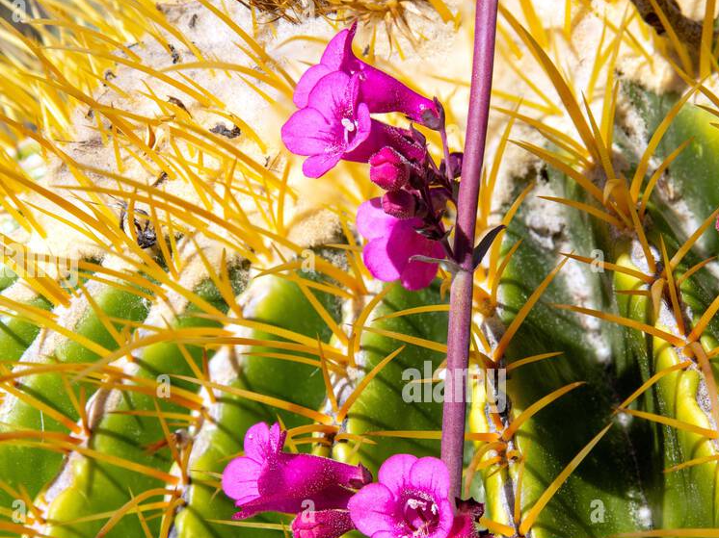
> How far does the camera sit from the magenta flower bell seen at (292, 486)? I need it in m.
0.257
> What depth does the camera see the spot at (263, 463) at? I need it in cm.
25.6
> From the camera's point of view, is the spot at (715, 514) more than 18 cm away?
yes
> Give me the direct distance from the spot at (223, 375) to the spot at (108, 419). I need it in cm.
2.7
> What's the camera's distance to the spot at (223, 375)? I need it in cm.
33.5
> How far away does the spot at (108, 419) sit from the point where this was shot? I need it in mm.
340
